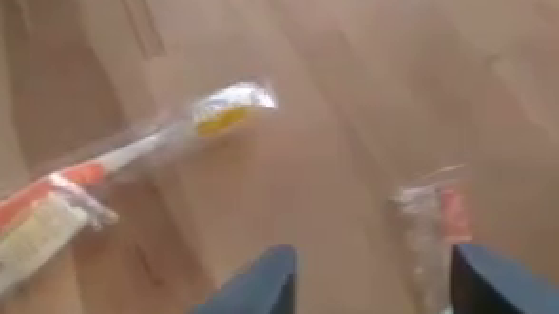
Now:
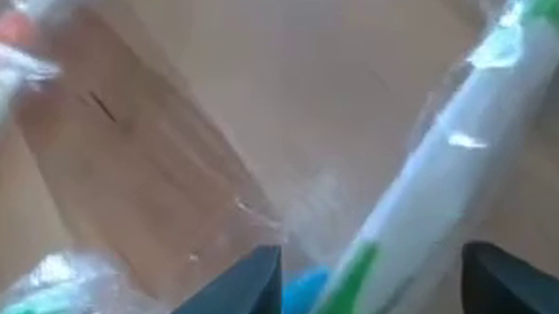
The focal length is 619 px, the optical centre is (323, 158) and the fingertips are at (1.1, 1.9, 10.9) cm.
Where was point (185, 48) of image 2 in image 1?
[215, 234]
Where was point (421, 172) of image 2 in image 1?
out of view
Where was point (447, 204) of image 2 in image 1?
out of view
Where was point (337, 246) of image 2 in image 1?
out of view
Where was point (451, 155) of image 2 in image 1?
out of view
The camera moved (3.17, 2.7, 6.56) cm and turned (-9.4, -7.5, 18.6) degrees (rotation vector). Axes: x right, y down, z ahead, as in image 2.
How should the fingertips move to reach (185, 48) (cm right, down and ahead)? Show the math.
In image 1: (215, 234)
Lens distortion: small
Without the rotation = (215, 234) rotated by (9.4, 7.5, -18.6) degrees = (309, 150)
Parallax in x = 309 − 185 = 124 px
Pixels from centre = 309 − 323 = -14 px
Depth = (focal length × move right − pixels from centre × move ahead) ÷ parallax = (619 × 3.17 − (-14) × 6.56) ÷ 124 = (1962.23 − (-91.84)) ÷ 124 = 2054.07 ÷ 124 = 16.6 cm
Right of the camera = (x − centre x) × depth ÷ focal length = (185 − 323) × 16.6 ÷ 619 = -3.7 cm
Down from the camera = (y − centre y) × depth ÷ focal length = (48 − 158) × 16.6 ÷ 619 = -2.9 cm
Offset = (right, down, depth) − fingertips = (-3.7, -2.9, 16.6) − (1.1, 1.9, 10.9) = (-4.8, -4.8, 5.7) cm
Between the fingers? no
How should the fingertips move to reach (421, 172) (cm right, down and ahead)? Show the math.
In image 1: out of view, so can't triangulate
Depth ≈ 10.7 cm
Right of the camera = (x − centre x) × depth ÷ focal length = (421 − 323) × 10.7 ÷ 619 = 1.7 cm
Down from the camera = (y − centre y) × depth ÷ focal length = (172 − 158) × 10.7 ÷ 619 = 0.2 cm
Offset = (right, down, depth) − fingertips = (1.7, 0.2, 10.7) − (1.1, 1.9, 10.9) = (0.6, -1.7, -0.2) cm
Between the fingers? maybe
